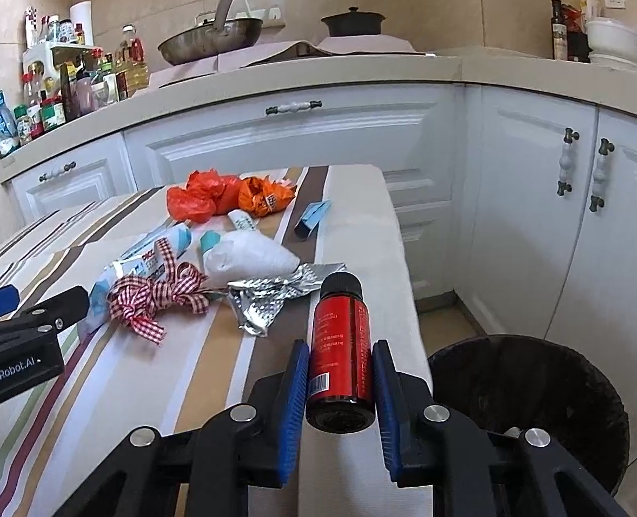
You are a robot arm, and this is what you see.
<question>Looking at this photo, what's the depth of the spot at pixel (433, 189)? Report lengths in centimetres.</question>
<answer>80.8 cm</answer>
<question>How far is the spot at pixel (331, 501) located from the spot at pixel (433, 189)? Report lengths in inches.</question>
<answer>32.0 in</answer>
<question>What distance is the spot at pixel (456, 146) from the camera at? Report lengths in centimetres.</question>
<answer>75.3 cm</answer>
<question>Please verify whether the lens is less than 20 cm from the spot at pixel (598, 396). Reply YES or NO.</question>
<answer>NO</answer>
